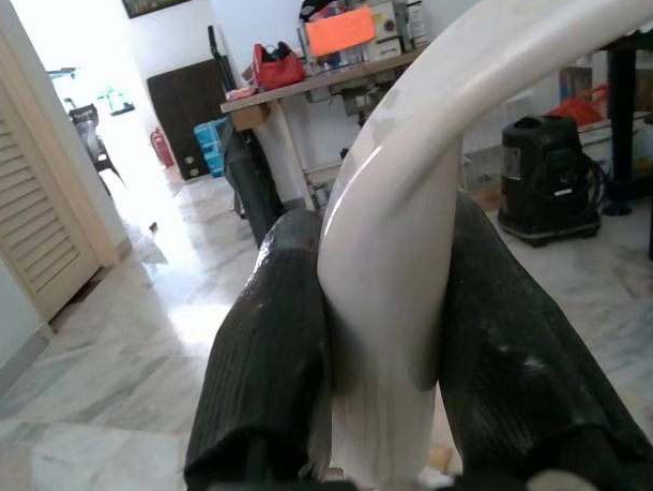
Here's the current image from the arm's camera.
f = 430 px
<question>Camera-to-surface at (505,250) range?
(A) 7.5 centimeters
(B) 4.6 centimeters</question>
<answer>A</answer>
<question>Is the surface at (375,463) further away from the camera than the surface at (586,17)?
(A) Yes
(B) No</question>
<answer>A</answer>
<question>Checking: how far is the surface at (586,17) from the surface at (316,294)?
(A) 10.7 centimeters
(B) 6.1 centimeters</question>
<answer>B</answer>
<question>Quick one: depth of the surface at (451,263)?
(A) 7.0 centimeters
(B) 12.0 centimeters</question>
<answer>A</answer>
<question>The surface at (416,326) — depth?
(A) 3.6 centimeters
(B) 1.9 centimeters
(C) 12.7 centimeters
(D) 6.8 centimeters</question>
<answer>D</answer>
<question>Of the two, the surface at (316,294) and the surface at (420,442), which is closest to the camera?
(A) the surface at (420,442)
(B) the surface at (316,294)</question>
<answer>B</answer>
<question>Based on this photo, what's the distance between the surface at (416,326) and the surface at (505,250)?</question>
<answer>2.2 centimeters</answer>
